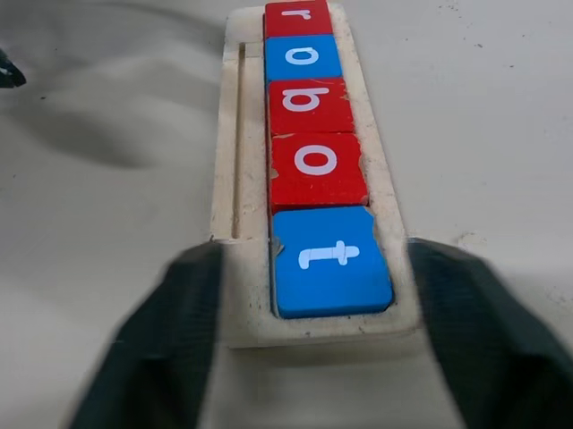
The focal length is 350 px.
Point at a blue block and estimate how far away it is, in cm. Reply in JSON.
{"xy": [338, 277], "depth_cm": 9.2}
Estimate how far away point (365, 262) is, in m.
0.094
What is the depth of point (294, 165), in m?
0.113
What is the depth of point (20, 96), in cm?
15.5
